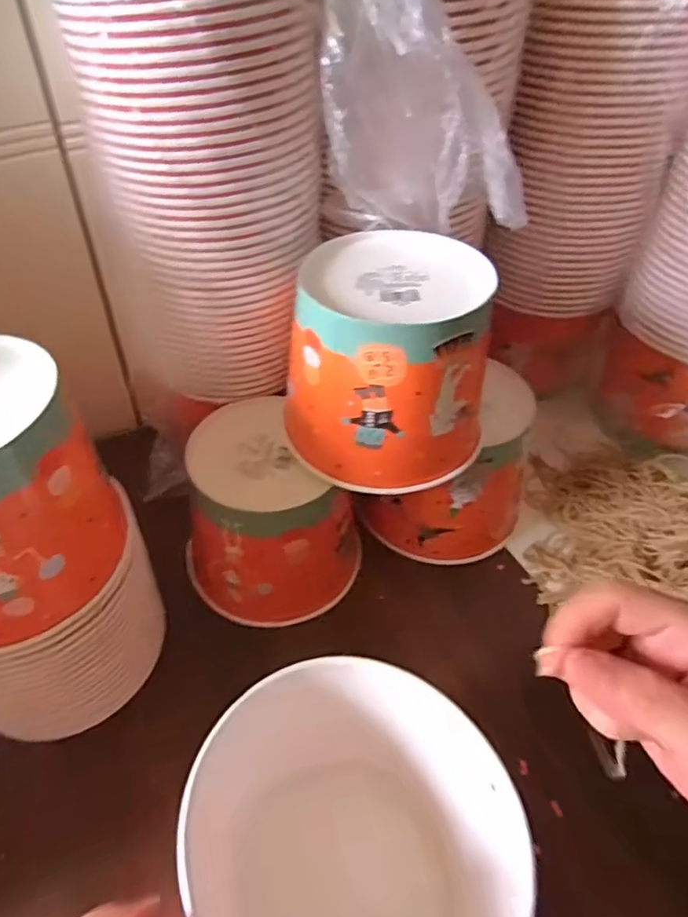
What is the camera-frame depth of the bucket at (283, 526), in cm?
50.6
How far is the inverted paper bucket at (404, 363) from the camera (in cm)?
43.5
